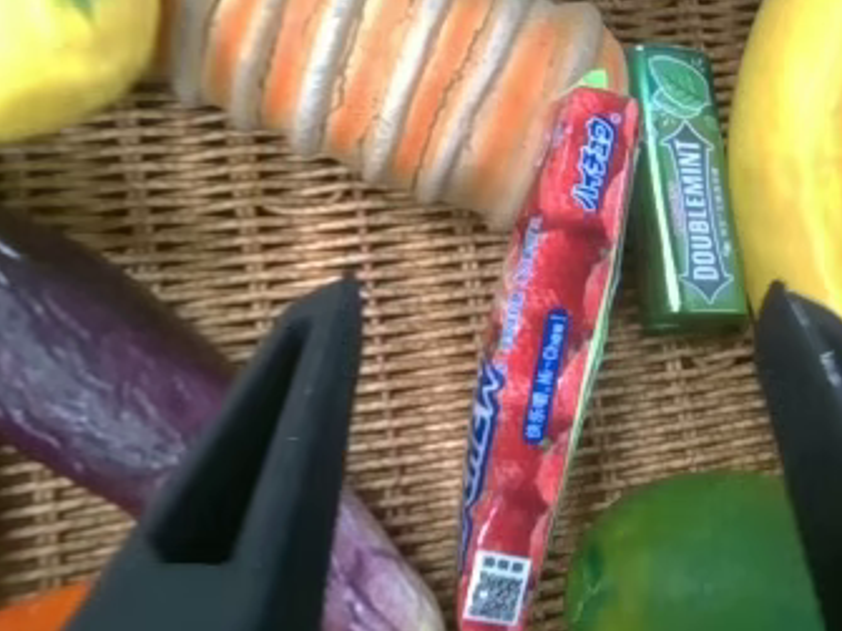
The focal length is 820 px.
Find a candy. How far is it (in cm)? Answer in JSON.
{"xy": [549, 310], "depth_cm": 20.0}
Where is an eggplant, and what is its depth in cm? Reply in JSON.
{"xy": [8, 323], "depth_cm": 17.1}
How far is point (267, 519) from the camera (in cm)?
8.8
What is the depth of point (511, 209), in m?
0.221
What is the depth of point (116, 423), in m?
0.170
